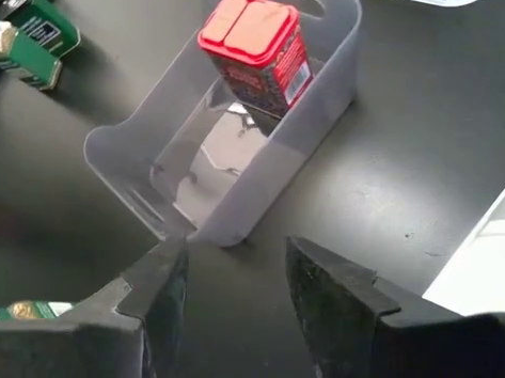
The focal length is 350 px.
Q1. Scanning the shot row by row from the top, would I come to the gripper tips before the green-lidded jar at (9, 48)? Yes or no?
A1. No.

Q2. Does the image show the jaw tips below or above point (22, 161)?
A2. Below.

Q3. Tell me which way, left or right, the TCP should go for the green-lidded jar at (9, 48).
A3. Left.

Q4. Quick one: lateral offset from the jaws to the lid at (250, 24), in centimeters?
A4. 2.0 cm to the right.

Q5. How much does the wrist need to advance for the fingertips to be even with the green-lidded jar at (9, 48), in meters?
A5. 0.359 m.

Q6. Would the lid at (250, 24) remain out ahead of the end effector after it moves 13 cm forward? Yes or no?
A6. Yes.

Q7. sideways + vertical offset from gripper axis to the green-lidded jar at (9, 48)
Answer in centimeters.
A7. 24.9 cm to the left, then 7.0 cm up.

